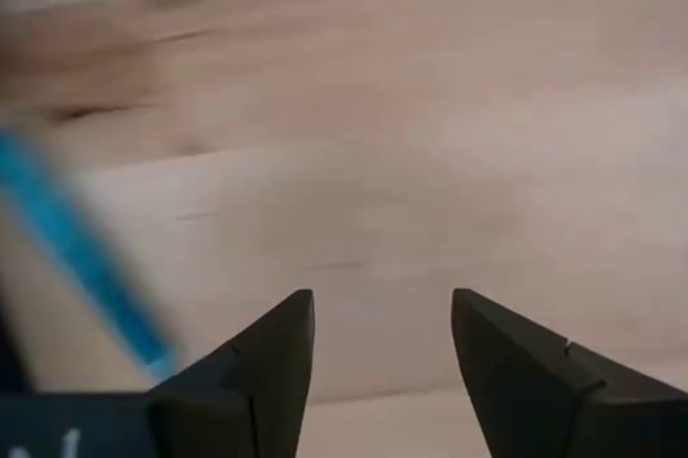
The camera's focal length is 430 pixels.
how much further does the gripper need to advance to be level with the blue marker @ (x=0, y=154)
Measure in cm.
3.5 centimeters

How far sideways must you move the gripper to be aligned with the blue marker @ (x=0, y=154) in cm?
11.8 centimeters left

